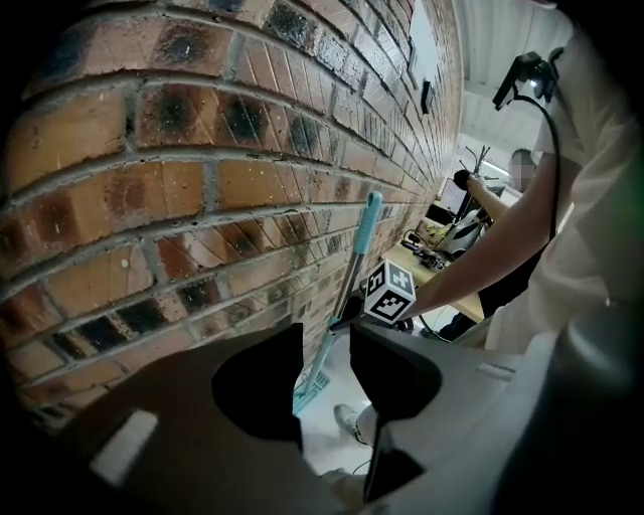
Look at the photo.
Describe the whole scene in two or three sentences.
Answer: A wide-angle view past dark gripper jaws shows a brick wall filling the left side, with a long teal-handled tool near it. On the right, a person in a light-coloured top reaches forward beside a cube with black-and-white marker patterns. Further back are a cluttered table and another person.
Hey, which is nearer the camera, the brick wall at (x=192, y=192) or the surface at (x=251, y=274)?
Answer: the brick wall at (x=192, y=192)
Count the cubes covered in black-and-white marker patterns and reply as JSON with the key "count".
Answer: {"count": 1}
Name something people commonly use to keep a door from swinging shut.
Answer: A doorstop
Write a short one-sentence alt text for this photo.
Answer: Gripper-view photo of a teal-handled tool by a brick wall, with a person reaching in from the right.
